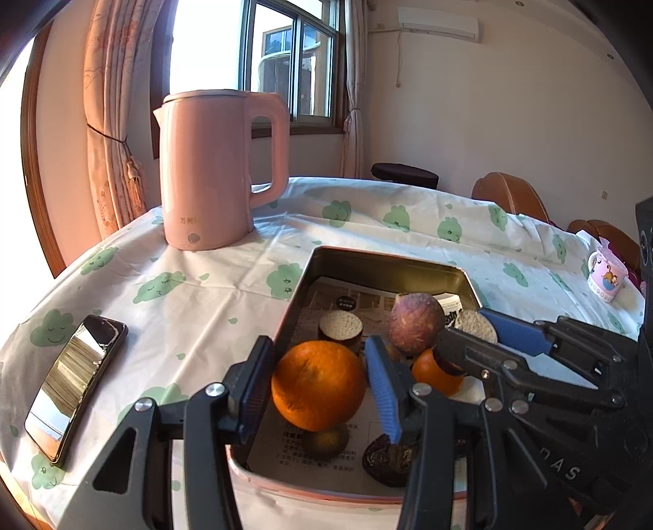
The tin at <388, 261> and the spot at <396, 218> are 0.176 m apart.
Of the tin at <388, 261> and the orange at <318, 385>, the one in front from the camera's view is the orange.
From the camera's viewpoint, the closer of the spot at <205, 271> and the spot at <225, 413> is the spot at <225, 413>.
